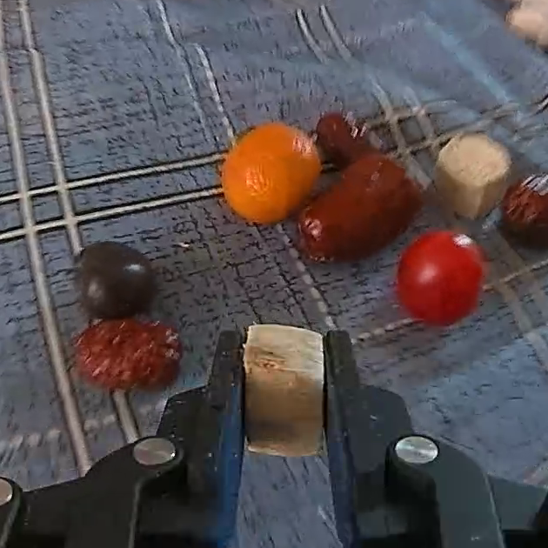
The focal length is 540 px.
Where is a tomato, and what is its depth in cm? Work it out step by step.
Position in the image: (440, 277)
Edge pixels: (429, 325), (449, 230)
Size in pixels = √((449 − 429)² + (325 − 230)²) = 97 px
Actual size ≈ 3.1 cm
Depth = focal length × actual size ÷ size in pixels = 540 × 3.1 ÷ 97 = 17.3 cm
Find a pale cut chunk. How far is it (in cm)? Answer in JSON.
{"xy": [284, 392], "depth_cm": 9.9}
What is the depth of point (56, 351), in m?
0.143
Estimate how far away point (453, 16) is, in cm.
32.4
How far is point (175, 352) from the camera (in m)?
0.139
